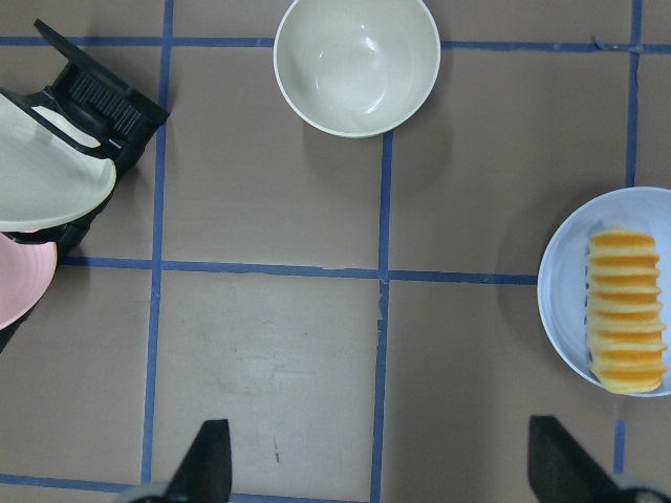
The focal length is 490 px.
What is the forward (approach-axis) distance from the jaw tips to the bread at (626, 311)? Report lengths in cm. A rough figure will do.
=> roughly 28 cm
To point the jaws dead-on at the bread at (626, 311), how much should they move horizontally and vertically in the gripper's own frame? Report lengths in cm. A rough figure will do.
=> right by 25 cm / down by 3 cm
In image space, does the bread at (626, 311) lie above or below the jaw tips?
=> above
